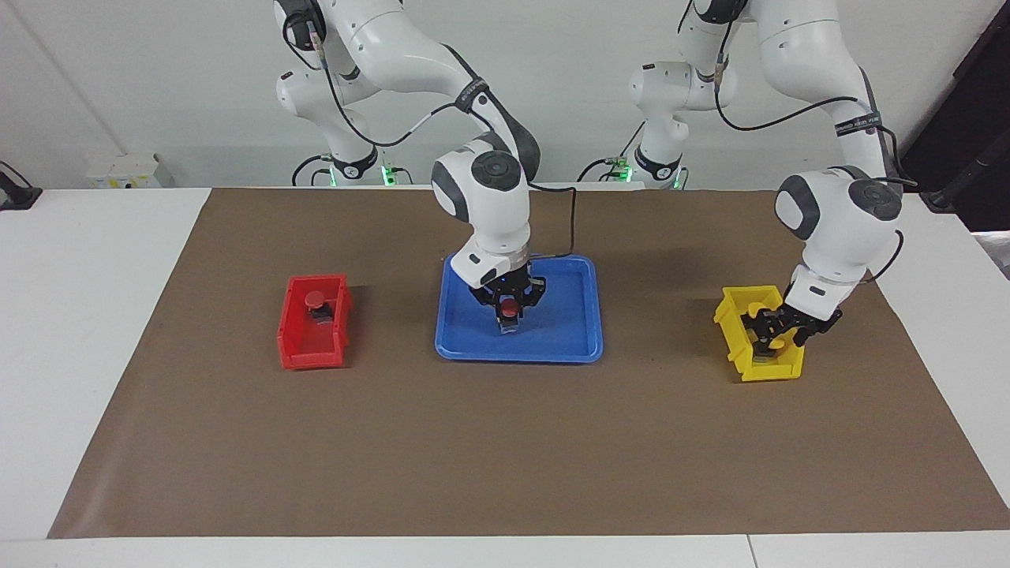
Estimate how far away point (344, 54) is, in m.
0.995
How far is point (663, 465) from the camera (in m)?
0.857
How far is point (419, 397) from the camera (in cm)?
92.0
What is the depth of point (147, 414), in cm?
88.8
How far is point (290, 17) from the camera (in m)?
0.765
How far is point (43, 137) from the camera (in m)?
1.768
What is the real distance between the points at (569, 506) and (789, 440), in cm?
42.4
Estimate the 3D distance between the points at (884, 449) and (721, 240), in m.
0.519
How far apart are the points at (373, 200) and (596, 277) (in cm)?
58.2
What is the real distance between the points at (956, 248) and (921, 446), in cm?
58.4
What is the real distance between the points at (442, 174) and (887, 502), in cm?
92.4
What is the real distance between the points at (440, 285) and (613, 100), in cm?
110.9
